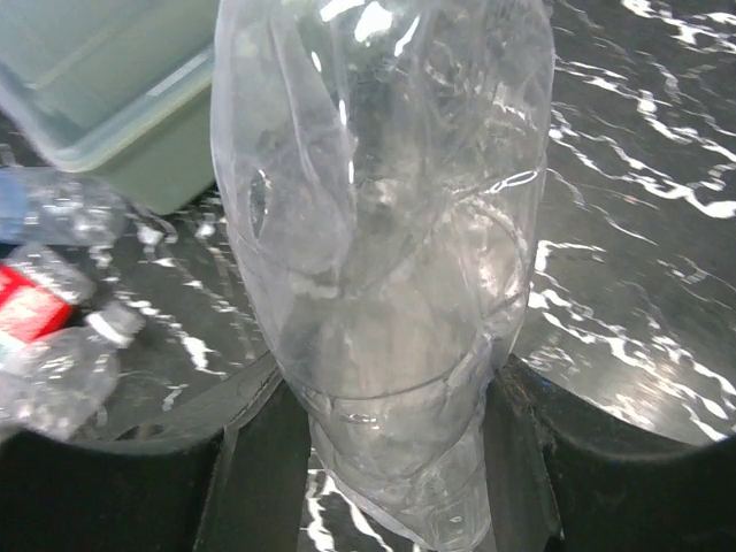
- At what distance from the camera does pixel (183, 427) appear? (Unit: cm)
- Roughly 7.9 cm
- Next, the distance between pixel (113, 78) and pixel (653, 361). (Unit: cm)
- Roughly 39.8 cm
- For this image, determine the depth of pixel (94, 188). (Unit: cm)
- Roughly 41.8 cm
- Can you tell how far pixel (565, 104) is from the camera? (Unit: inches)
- Roughly 16.0 in
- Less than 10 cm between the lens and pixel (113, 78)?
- No
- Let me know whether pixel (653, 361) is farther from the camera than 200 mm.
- Yes
